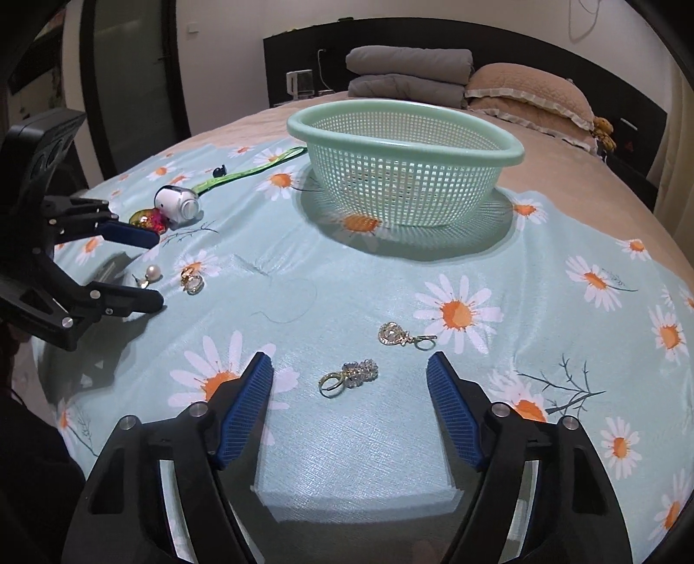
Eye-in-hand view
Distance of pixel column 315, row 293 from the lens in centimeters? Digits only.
15.6

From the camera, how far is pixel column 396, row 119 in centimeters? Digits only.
27.0

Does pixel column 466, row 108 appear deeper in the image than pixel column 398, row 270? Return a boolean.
true

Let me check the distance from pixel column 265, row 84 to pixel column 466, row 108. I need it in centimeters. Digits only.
173.0

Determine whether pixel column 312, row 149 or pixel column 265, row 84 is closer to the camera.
pixel column 312, row 149

